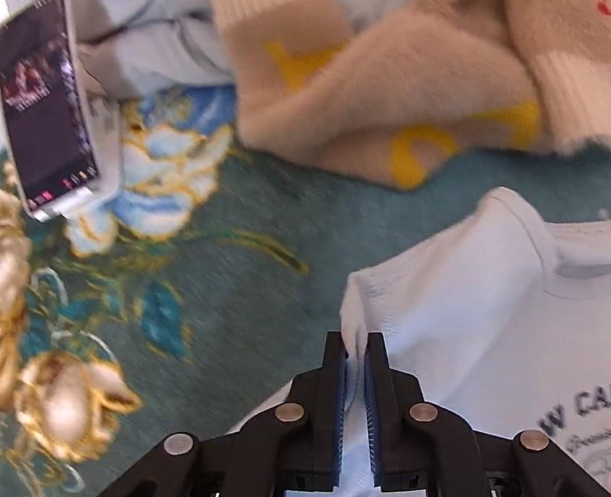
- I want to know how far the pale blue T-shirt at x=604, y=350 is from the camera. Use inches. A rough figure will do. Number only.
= 6
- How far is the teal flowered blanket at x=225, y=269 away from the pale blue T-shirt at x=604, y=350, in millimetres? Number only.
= 237
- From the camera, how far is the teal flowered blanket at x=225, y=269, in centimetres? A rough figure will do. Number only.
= 22
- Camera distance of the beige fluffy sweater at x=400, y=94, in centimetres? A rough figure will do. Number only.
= 16
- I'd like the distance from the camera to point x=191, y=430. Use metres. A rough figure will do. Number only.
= 0.18
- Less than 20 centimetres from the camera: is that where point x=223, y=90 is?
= No
